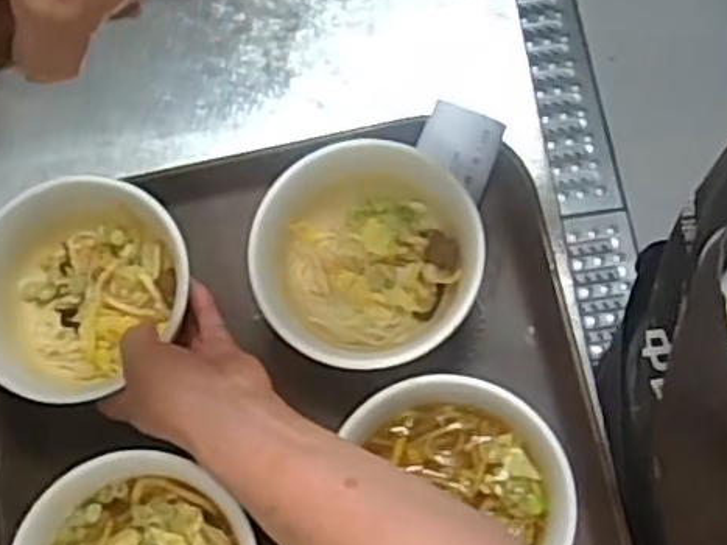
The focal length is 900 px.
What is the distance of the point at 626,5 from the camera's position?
1.566m

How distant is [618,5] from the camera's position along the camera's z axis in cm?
156.7

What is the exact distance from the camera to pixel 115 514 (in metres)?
0.491

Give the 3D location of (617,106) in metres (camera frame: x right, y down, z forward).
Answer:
(0.438, -0.286, 1.548)

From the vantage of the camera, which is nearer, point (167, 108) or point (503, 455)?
point (503, 455)

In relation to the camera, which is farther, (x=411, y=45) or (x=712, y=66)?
(x=712, y=66)

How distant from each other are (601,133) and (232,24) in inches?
40.05

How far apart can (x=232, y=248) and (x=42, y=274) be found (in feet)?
0.400

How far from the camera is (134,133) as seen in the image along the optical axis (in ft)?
2.043

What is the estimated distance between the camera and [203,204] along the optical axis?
0.597 metres

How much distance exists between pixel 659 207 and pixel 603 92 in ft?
0.740

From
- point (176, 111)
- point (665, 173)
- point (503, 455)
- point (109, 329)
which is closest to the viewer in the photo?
point (503, 455)

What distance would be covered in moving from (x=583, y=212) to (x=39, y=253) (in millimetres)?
1092

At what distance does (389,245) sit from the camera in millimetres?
535

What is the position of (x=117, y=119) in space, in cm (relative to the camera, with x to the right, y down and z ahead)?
(-17.1, -10.7, 62.5)

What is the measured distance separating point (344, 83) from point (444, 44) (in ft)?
0.254

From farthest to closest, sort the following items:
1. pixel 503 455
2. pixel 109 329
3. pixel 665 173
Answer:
pixel 665 173 > pixel 109 329 > pixel 503 455

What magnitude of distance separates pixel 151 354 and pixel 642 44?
4.346 ft

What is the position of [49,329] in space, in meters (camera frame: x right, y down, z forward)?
(-0.192, 0.035, 0.551)

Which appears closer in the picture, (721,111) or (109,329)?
(109,329)

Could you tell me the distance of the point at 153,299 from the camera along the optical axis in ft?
1.800

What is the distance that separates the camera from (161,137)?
24.52 inches

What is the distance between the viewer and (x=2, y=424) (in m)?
0.585
